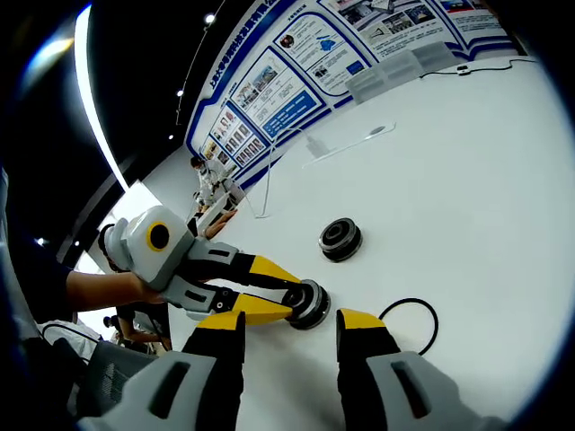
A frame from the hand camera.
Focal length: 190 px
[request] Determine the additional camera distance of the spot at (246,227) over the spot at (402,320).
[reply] ~39.7 cm
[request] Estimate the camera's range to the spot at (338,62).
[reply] ~139.1 cm
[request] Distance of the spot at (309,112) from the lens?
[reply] ~207.7 cm
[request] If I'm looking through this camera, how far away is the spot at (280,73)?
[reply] ~175.2 cm
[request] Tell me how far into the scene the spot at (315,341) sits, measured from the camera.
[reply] ~12.7 cm
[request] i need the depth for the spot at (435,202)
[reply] ~13.8 cm
